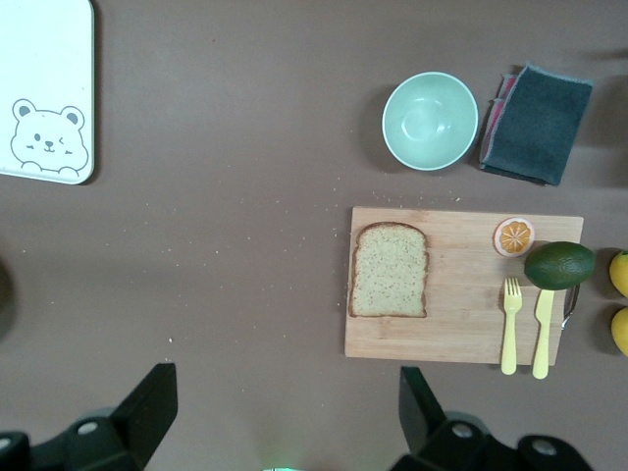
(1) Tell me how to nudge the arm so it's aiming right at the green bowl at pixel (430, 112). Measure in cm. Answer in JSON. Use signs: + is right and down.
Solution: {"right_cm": 16.7, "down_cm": -18.6}
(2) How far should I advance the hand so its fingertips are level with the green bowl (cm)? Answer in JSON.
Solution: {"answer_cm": 36.7}
